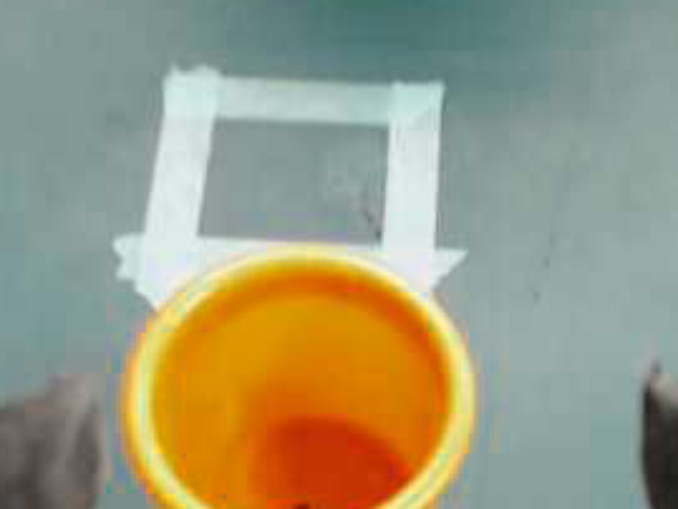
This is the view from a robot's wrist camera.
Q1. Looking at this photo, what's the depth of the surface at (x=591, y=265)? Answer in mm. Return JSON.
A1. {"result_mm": 352}

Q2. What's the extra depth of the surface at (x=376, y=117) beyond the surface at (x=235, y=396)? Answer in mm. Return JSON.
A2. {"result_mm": 72}

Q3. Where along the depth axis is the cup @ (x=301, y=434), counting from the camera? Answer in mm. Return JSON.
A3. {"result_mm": 322}

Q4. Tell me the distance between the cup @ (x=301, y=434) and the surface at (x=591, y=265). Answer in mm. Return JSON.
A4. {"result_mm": 77}

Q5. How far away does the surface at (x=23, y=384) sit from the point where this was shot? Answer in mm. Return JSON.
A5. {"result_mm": 334}

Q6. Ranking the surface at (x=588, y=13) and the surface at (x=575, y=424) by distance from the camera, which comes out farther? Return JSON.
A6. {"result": "surface at (x=588, y=13)"}

